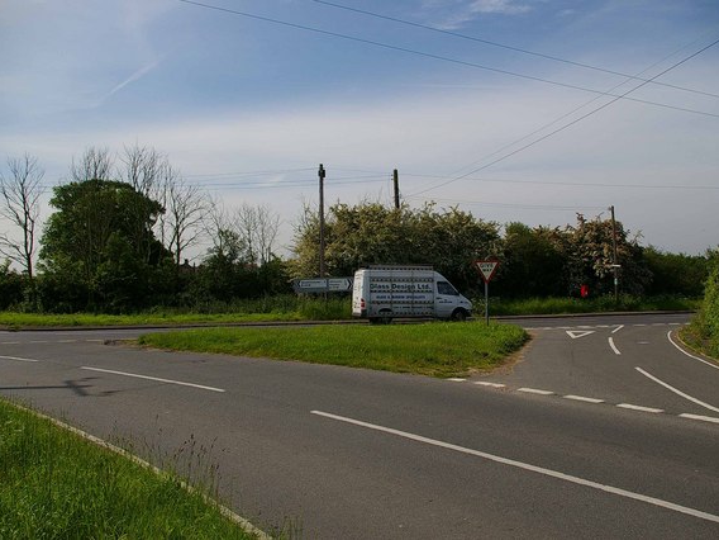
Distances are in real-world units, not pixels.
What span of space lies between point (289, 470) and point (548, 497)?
99.6 inches

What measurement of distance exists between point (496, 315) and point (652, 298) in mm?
15282

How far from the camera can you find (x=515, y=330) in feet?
74.8

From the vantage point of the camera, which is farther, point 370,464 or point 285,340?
point 285,340

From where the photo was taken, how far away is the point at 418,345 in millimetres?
16715

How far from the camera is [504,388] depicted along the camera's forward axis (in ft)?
38.8

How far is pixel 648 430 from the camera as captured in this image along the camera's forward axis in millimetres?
8312

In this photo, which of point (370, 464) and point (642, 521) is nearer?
point (642, 521)

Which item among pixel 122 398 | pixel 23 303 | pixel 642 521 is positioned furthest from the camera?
pixel 23 303

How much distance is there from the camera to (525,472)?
6.38 m

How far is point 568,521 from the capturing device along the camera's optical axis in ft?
16.6

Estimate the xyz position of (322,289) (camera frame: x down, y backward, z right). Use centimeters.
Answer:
(113, -3660, -215)

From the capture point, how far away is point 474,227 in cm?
4492

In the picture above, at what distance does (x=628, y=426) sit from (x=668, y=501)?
3158 millimetres

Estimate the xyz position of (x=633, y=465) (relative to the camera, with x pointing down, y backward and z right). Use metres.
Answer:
(2.04, -6.63, 2.86)

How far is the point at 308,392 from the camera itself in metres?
11.2

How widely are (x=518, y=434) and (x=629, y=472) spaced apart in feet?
5.86

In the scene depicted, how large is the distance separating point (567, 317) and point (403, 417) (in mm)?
32192

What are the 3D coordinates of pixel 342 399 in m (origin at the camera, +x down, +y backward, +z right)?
(2.14, -10.49, -0.28)

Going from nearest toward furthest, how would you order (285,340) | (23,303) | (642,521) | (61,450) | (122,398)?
(642,521) → (61,450) → (122,398) → (285,340) → (23,303)

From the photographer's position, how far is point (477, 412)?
9.41 meters

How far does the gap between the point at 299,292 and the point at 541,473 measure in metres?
30.8
